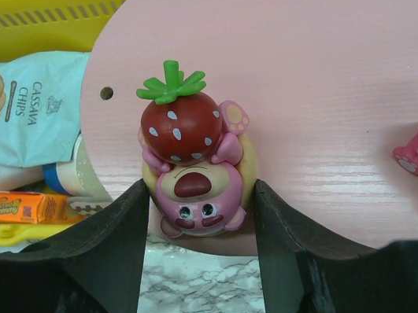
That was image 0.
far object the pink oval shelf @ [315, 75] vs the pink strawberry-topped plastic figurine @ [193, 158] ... The pink oval shelf.
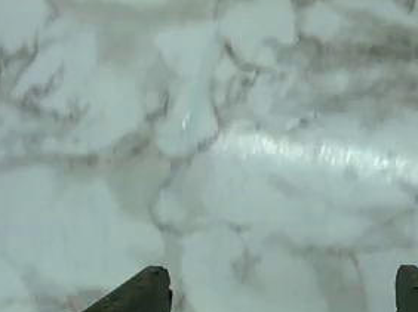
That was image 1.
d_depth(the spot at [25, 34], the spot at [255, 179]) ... 9.7 cm.
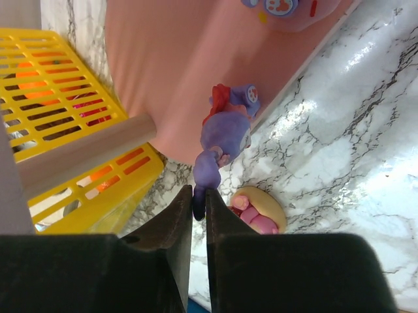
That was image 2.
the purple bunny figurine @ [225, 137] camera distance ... 14.5 cm.
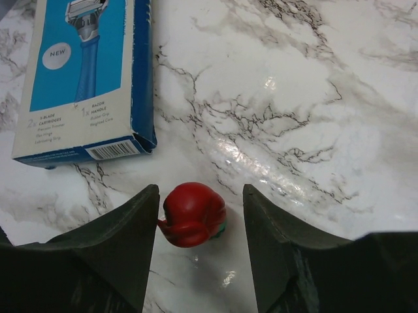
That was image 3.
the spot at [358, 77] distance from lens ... 17.2 cm.
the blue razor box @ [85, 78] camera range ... 21.0 cm.
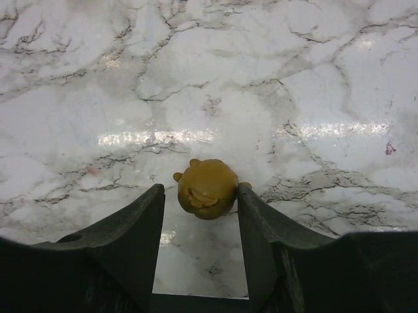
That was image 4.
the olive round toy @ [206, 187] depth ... 14.2 cm.
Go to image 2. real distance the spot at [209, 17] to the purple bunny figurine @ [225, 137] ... 9.2 cm.
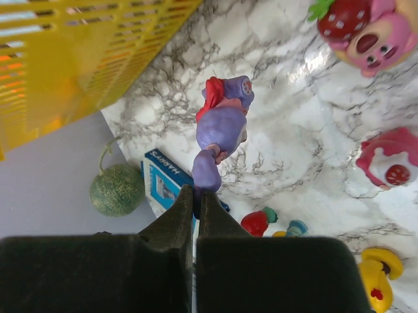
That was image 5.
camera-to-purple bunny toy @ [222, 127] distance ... 14.8 cm.
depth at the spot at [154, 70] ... 40.3 cm.
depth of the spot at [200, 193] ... 13.0 cm.
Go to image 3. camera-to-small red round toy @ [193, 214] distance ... 12.8 cm.
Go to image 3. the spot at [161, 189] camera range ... 19.4 cm.
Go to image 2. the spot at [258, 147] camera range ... 23.6 cm.
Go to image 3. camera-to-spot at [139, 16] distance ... 21.4 cm.
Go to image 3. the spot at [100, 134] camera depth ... 18.6 cm.
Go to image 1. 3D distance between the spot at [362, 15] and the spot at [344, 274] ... 11.9 cm.
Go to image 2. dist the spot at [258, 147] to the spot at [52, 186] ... 17.4 cm.
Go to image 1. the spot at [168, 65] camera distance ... 31.8 cm.
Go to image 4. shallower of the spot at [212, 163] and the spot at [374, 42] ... The spot at [212, 163].
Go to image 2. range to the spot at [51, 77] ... 30.6 cm.
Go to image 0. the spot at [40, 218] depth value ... 40.2 cm.
